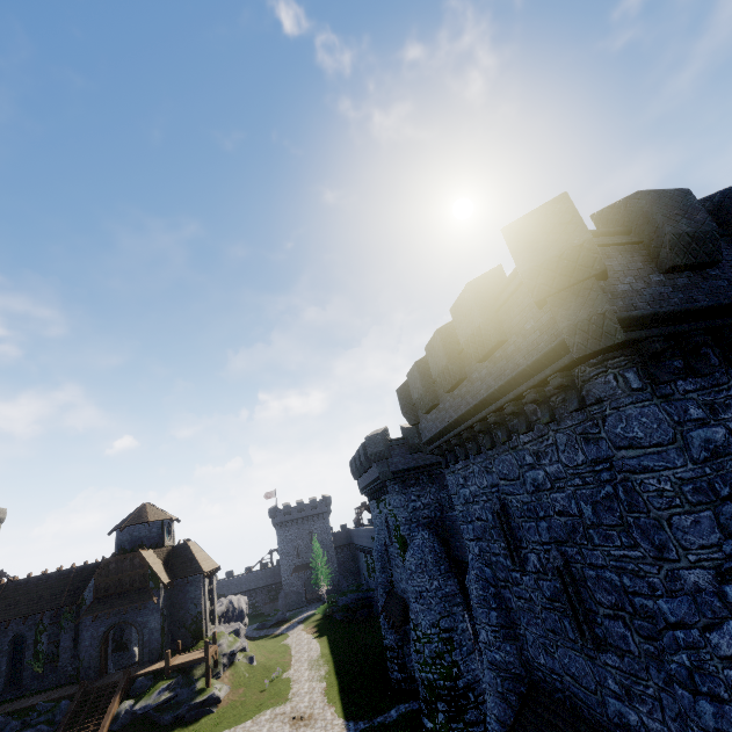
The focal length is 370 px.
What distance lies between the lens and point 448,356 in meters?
11.7

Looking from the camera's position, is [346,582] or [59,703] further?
[346,582]

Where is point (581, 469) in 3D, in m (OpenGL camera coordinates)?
(4.71, -2.26, -8.11)

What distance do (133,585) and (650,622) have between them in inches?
1587

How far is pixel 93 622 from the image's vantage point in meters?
31.9

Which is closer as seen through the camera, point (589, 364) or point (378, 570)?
point (589, 364)

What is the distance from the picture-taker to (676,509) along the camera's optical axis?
630 cm

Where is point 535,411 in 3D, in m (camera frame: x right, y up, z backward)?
(4.26, -1.14, -9.36)

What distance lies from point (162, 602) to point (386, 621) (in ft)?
68.6

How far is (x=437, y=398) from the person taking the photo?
13.9 metres

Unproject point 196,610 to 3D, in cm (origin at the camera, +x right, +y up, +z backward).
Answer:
(-1642, -2375, -3580)

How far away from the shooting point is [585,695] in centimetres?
899

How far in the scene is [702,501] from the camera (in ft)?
20.6

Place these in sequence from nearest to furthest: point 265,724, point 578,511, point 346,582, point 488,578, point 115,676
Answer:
point 578,511
point 488,578
point 265,724
point 115,676
point 346,582

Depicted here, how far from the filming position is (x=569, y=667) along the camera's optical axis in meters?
9.44

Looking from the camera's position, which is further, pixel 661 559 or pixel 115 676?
pixel 115 676

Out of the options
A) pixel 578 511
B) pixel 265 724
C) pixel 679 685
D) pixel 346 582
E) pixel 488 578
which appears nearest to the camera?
pixel 679 685

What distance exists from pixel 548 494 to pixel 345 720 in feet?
83.0

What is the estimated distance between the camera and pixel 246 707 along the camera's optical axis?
28820 mm

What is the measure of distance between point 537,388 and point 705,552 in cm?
406

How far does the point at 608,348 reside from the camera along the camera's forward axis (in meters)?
7.00

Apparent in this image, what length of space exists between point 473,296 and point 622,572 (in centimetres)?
674

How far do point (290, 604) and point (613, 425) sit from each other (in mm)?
71704
